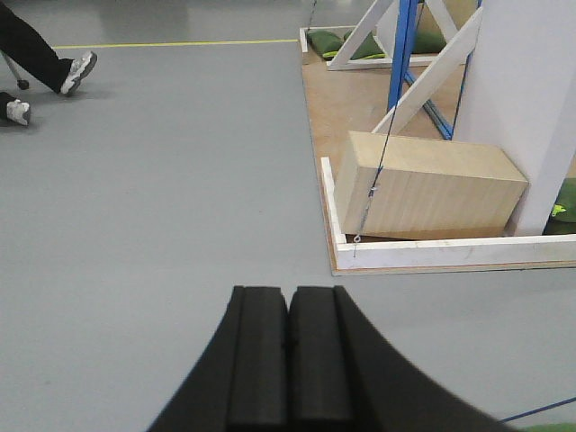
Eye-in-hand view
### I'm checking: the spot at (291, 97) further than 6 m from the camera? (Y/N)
N.

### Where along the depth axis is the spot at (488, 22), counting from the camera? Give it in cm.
152.6

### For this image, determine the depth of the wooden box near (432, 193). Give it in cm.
130.0

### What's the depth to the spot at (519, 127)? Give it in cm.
134.7

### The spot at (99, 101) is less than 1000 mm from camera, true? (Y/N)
N.

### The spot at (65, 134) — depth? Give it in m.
2.194

